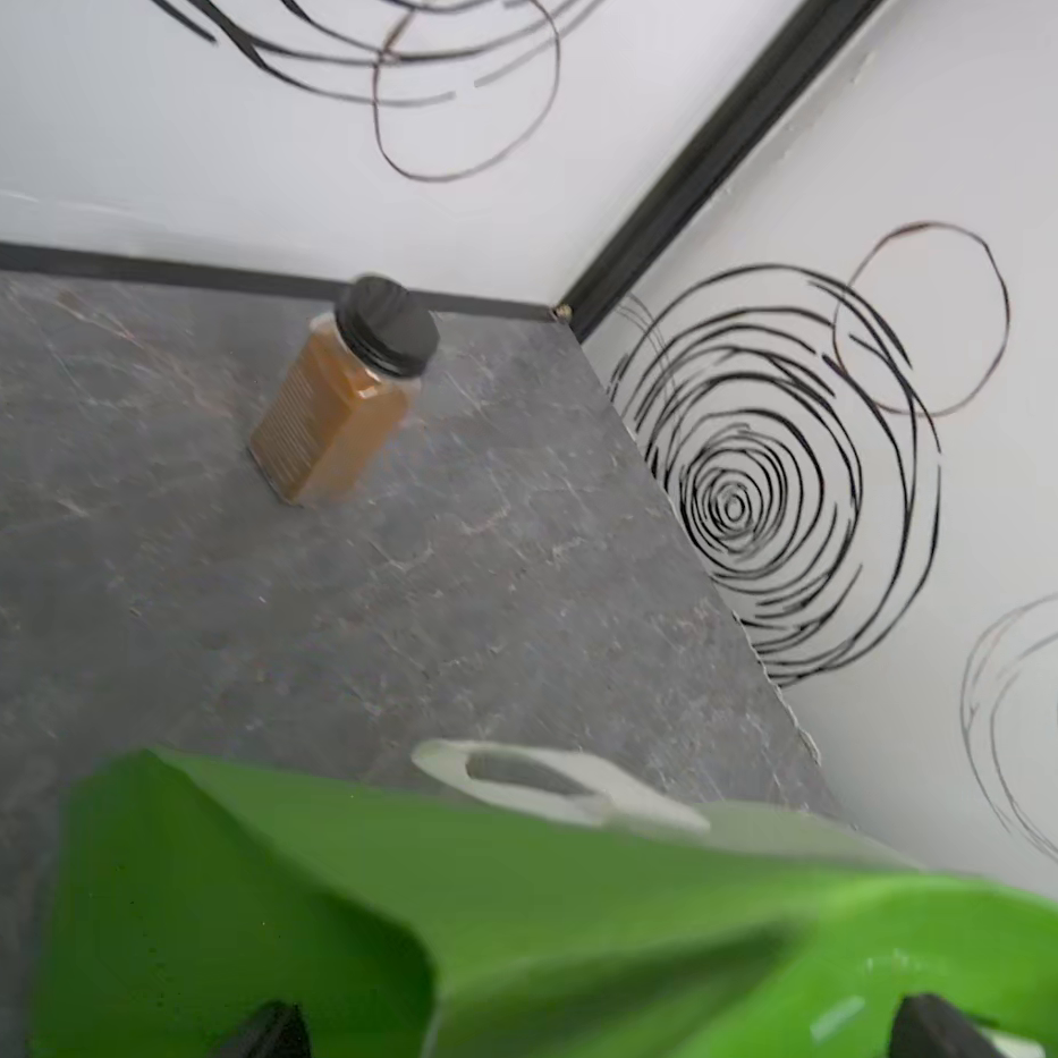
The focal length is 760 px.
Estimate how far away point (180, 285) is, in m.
0.392
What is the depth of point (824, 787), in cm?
57.0
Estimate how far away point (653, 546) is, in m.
0.569
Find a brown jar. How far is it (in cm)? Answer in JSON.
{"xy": [347, 394], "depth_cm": 32.7}
